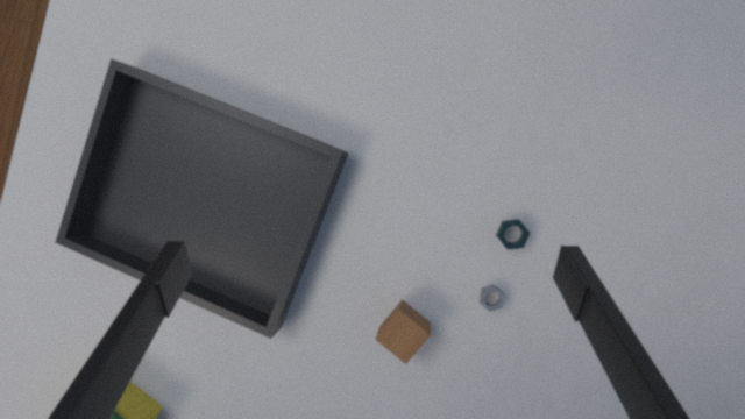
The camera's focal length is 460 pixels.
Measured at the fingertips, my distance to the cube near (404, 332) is 0.203m.
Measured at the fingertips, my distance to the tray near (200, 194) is 0.261m.
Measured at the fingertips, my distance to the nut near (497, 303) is 0.226m.
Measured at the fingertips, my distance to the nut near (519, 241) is 0.218m.
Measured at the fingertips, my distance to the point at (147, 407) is 0.325m.
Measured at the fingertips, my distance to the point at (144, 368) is 0.329m.
